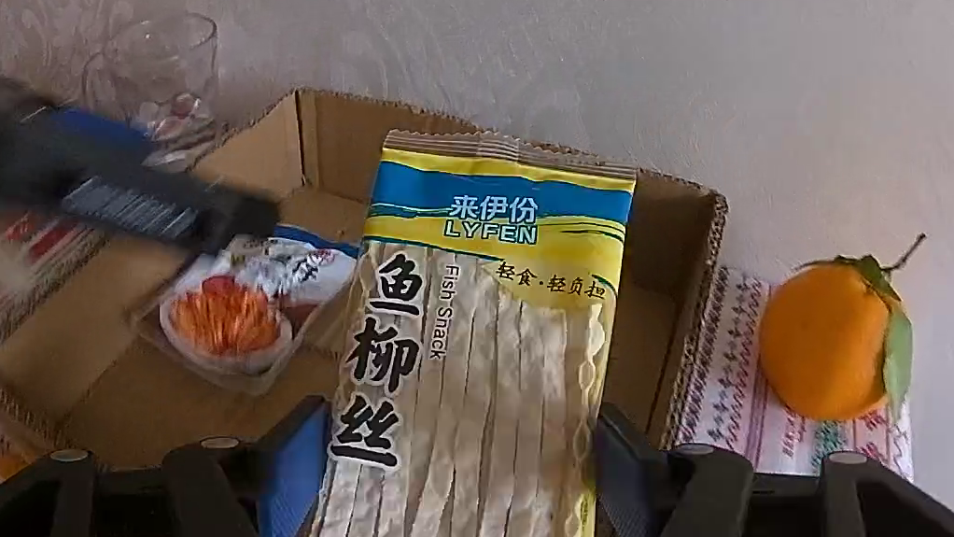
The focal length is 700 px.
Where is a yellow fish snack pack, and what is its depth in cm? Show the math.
Pixel: (485, 284)
Edge pixels: (341, 373), (599, 401)
Apparent size = √((599 − 341)² + (401 − 373)²) = 260 px
Actual size ≈ 5.2 cm
Depth = focal length × actual size / apparent size = 700 × 5.2 / 260 = 14.0 cm
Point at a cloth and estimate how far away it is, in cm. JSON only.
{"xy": [729, 411], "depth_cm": 32.8}
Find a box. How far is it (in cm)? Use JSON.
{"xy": [76, 369], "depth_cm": 28.0}
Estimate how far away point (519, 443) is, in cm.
12.9
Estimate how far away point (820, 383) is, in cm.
30.1
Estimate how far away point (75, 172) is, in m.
0.154
